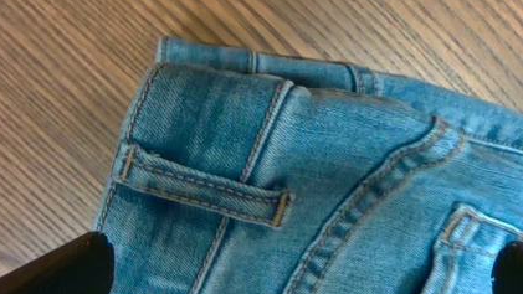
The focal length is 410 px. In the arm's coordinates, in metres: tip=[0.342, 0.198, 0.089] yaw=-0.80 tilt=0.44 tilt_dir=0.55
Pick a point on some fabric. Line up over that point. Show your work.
Fabric: pixel (326, 187)
Spot straight below the gripper: (285, 185)
Offset right in the image: about 0.018 m
Offset up in the image: about -0.002 m
Image right, in the arm's axes = (cos(yaw), sin(yaw)) = (cos(-0.80), sin(-0.80)) = (0.697, -0.717)
Image up, in the arm's axes = (-sin(yaw), cos(yaw)) = (0.717, 0.697)
Move = offset right * image right + offset up * image up = 0.018 * (0.697, -0.717) + (-0.002) * (0.717, 0.697) = (0.011, -0.014) m
Goal = tip + move = (0.342, 0.198) + (0.011, -0.014) = (0.353, 0.184) m
Distance to move = sqrt(0.011^2 + (-0.014)^2) = 0.018 m
Lined up before the move (within 0.02 m)? 0.018 < 0.02, so yes
